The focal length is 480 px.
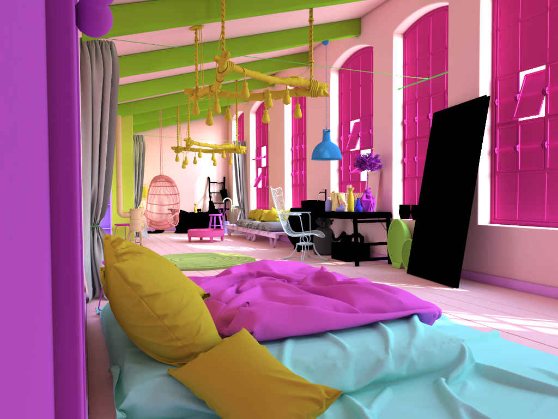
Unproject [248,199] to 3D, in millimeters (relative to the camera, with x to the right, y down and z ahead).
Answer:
(-885, -458, 14145)

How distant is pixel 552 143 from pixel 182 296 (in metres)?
4.57

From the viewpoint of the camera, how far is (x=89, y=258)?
197 inches

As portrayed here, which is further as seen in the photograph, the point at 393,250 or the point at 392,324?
the point at 393,250

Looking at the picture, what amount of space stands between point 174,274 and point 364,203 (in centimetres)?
543

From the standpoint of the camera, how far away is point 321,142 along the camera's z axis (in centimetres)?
815

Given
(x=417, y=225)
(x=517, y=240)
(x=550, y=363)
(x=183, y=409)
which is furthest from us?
(x=417, y=225)

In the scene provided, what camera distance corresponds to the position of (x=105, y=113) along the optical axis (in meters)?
5.17

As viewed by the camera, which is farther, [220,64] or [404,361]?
[220,64]

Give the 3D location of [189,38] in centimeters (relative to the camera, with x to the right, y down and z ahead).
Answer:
(-128, -251, 688)

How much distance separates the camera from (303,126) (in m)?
11.1

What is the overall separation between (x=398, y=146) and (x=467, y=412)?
5.74 metres

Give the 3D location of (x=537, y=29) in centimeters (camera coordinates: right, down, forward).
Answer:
(286, -205, 536)

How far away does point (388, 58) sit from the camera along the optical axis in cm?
759

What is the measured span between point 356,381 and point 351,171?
684 cm

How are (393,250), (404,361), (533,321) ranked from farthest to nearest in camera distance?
(393,250) → (533,321) → (404,361)

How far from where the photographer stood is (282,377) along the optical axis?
6.94 ft

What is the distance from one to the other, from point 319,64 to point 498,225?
5511 millimetres

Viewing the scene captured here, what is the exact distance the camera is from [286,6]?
5.63 m

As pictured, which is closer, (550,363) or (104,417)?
(104,417)

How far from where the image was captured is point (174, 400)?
7.23 feet

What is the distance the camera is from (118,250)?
2.59 metres

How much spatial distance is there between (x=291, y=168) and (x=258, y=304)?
8.94 meters
